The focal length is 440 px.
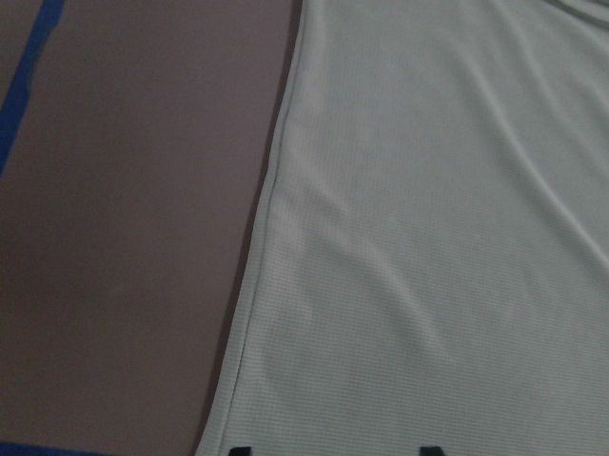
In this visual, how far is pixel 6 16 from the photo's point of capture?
0.684 feet

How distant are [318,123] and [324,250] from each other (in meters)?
0.070

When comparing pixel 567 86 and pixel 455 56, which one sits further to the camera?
pixel 567 86

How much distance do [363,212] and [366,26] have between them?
0.373ft

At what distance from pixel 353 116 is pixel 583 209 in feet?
0.533

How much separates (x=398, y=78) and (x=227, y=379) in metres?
0.192

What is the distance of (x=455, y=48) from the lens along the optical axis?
276 mm

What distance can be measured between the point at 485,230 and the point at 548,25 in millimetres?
159

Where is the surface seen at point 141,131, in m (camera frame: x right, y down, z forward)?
(-0.080, -0.049, 0.217)

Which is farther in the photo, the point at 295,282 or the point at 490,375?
the point at 490,375

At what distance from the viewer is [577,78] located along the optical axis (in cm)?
30.0

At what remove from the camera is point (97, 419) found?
190 mm

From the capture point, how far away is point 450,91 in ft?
0.884

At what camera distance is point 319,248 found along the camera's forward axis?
0.756ft

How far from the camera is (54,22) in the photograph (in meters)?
0.214

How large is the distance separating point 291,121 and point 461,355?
15.8 centimetres

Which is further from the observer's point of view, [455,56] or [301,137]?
[455,56]

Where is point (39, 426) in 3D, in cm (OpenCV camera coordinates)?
(-11.1, 8.2, 18.4)

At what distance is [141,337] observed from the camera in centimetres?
20.1

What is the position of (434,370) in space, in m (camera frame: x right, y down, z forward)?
(0.069, 0.075, 0.236)

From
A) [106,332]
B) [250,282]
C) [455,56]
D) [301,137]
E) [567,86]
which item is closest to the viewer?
[106,332]

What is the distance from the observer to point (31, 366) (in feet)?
0.613

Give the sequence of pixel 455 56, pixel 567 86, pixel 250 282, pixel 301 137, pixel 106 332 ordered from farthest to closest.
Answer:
pixel 567 86 → pixel 455 56 → pixel 301 137 → pixel 250 282 → pixel 106 332
